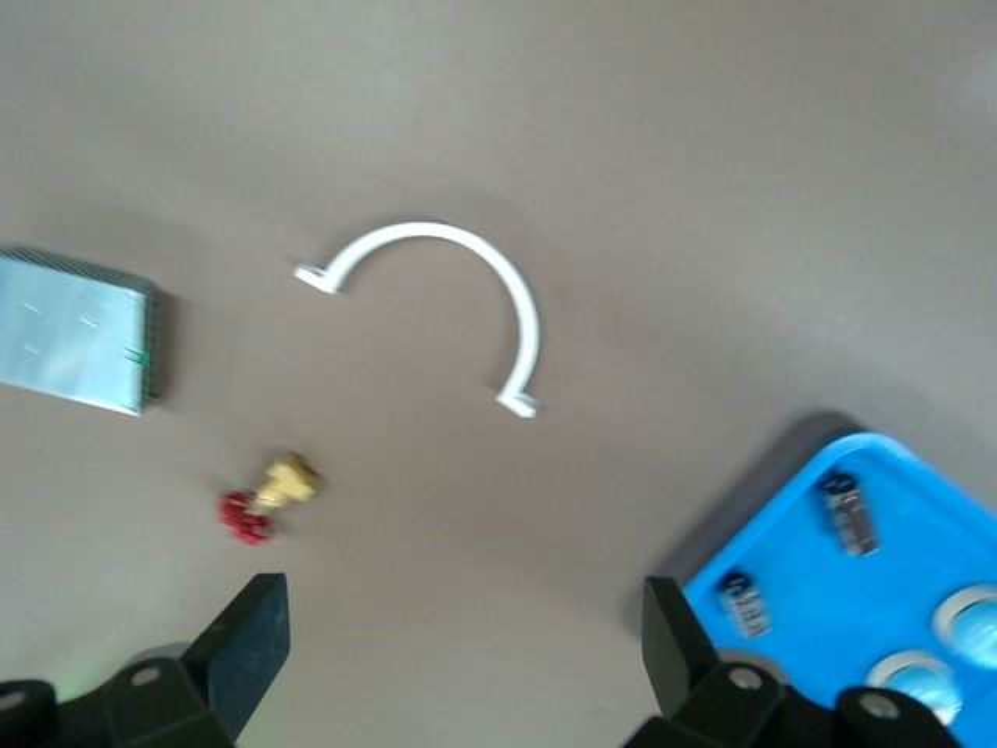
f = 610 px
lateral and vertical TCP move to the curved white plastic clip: 11.5cm left; 11.0cm up
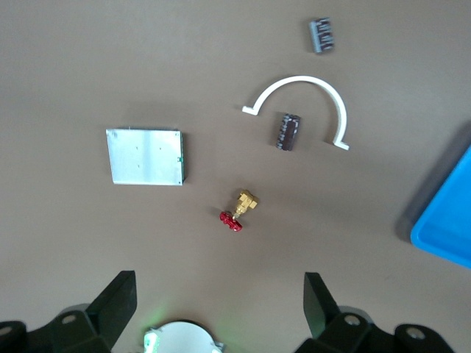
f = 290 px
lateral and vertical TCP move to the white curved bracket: 17.0cm right; 17.5cm up
